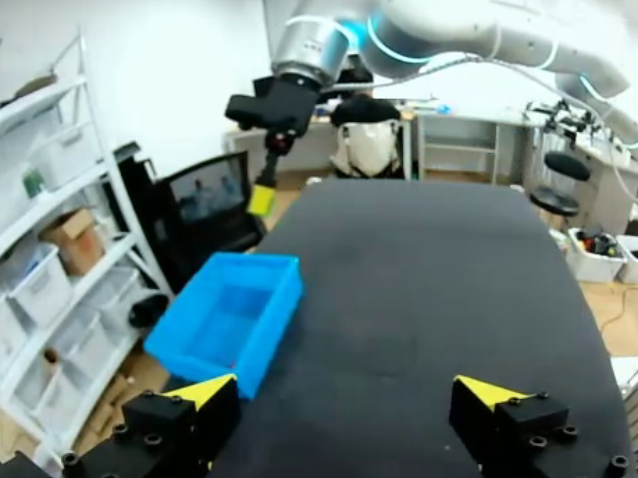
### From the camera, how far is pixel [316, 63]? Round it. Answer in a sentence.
The camera is 33 centimeters from pixel [316, 63].

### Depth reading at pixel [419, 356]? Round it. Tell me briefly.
Roughly 35 centimeters.

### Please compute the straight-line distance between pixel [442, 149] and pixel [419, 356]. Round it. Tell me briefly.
About 303 centimeters.

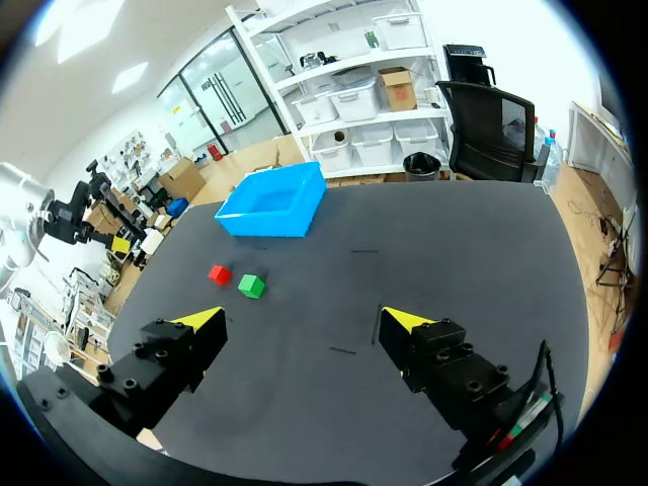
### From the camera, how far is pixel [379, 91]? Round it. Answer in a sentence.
The camera is 114 centimeters from pixel [379, 91].

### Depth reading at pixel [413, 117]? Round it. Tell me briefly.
Roughly 108 centimeters.

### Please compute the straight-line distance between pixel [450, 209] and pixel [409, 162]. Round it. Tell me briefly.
About 109 centimeters.

